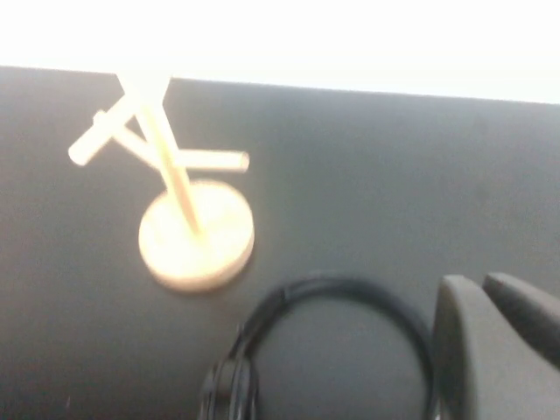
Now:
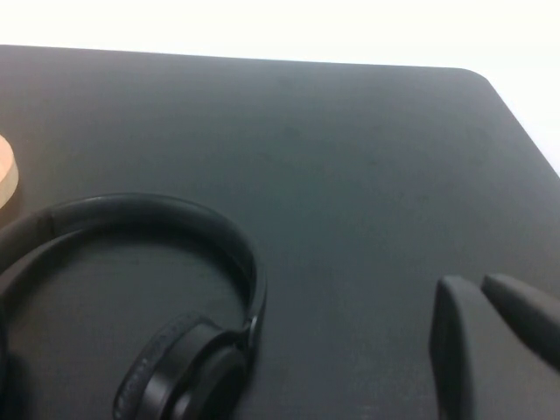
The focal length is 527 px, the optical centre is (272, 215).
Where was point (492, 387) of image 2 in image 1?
on the gripper
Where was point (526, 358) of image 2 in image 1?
on the gripper
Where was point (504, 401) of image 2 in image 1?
on the gripper
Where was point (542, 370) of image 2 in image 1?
on the gripper
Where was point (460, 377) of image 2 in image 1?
on the gripper
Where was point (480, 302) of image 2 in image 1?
on the gripper
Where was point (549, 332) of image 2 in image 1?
on the gripper
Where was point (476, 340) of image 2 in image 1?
on the gripper
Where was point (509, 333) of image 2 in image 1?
on the gripper
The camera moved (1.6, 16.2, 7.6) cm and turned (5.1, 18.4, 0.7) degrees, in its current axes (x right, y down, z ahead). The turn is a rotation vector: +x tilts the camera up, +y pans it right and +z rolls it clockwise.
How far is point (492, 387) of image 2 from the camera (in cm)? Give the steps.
Match in image 1: it moves with the camera, so can't triangulate
Depth: about 7.3 cm
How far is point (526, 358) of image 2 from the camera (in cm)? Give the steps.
Match in image 1: it moves with the camera, so can't triangulate
Depth: about 8.2 cm
